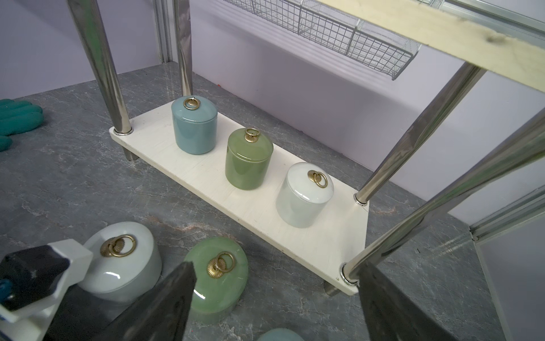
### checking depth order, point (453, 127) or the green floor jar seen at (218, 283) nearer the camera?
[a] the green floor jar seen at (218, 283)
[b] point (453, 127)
[a] the green floor jar seen at (218, 283)

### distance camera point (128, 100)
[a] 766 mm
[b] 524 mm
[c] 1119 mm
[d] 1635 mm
[b] 524 mm

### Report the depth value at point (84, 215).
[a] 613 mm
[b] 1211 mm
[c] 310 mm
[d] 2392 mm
[c] 310 mm

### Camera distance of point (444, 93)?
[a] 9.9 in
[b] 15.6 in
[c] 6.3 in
[a] 9.9 in

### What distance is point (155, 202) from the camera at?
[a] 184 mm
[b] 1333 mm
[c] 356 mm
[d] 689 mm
[c] 356 mm

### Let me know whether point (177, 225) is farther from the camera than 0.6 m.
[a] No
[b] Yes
[a] No

